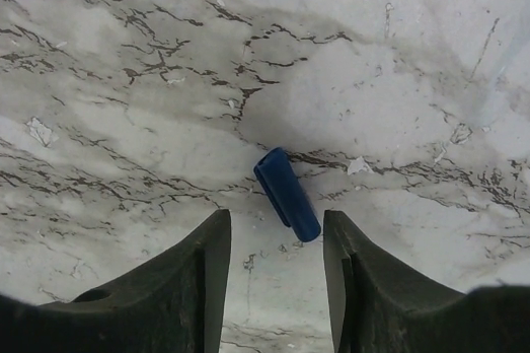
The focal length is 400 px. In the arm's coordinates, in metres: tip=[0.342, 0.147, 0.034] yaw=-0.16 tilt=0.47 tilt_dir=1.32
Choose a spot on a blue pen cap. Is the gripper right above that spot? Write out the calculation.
Blue pen cap: pixel (277, 178)
Where the gripper would land: (276, 202)
Error right in the picture ≈ 0.000 m
Error up in the picture ≈ 0.010 m
Picture right, in the arm's axes = (cos(yaw), sin(yaw)) = (cos(-0.16), sin(-0.16)) = (0.987, -0.159)
Picture up, in the arm's axes = (-sin(yaw), cos(yaw)) = (0.159, 0.987)
Move = error right × picture right + error up × picture up = 0.000 × (0.987, -0.159) + 0.010 × (0.159, 0.987) = (0.002, 0.010) m
Goal = tip + move = (0.342, 0.147) + (0.002, 0.010) = (0.344, 0.157) m
Length of the move = √(0.002² + 0.010²) = 0.010 m
Lined up (within 0.02 m)? 0.010 < 0.02, so yes
